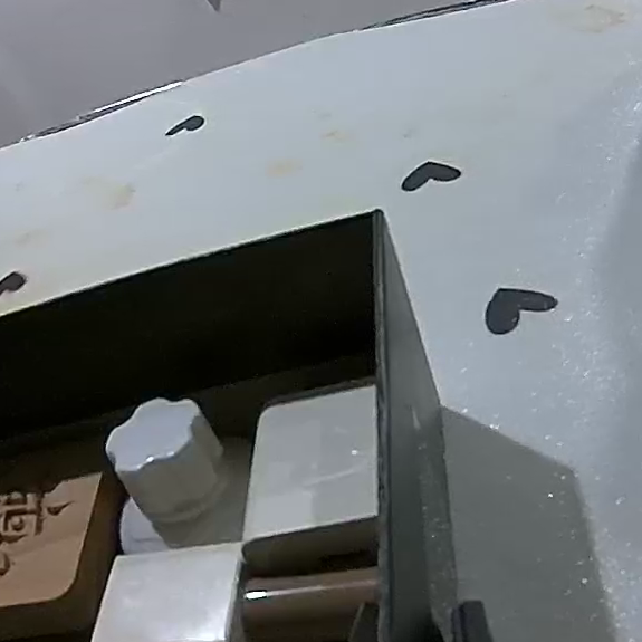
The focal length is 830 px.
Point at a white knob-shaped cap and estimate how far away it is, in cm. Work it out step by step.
Position in the image: (164, 453)
Opposite edges: (125, 486), (213, 431)
Size in pixels = sqrt((213 - 125)**2 + (486 - 431)**2) = 104 px
Real size ~ 2.7 cm
Distance from the camera = focal length * real size / size in pixels = 830 * 2.7 / 104 = 21.5 cm
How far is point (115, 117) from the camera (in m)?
0.551
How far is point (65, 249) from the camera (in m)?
0.402
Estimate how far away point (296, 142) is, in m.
0.421
